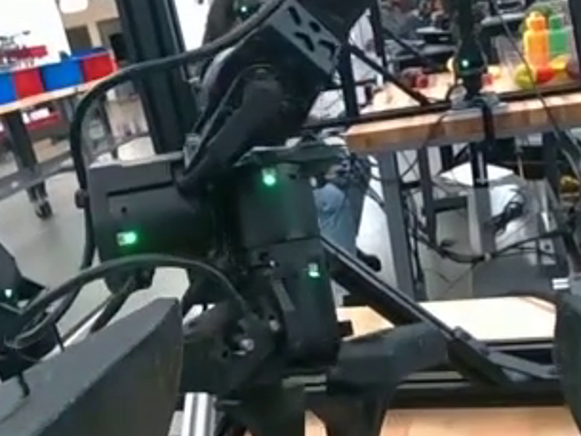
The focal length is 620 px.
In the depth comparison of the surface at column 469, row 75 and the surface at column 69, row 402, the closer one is the surface at column 69, row 402.
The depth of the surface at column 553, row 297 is 60.5 cm.
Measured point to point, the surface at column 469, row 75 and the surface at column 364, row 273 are 133.8 cm apart.
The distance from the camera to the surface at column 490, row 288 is 213.6 cm.
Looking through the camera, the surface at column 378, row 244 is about 223.8 cm away.
